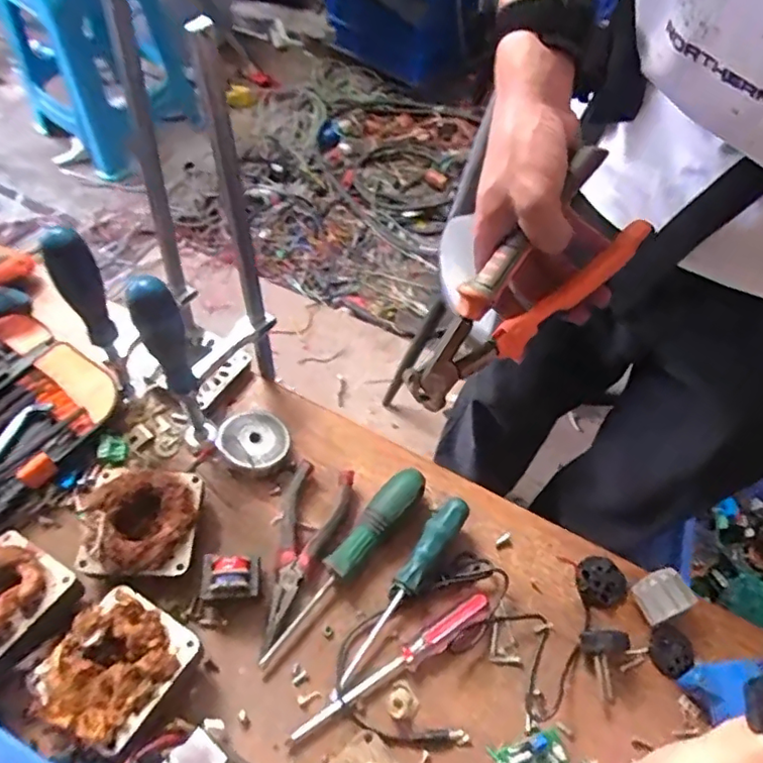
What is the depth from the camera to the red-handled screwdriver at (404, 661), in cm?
43.1
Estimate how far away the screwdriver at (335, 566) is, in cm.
46.5
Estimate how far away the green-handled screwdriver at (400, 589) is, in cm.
45.5
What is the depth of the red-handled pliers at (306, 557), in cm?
47.1
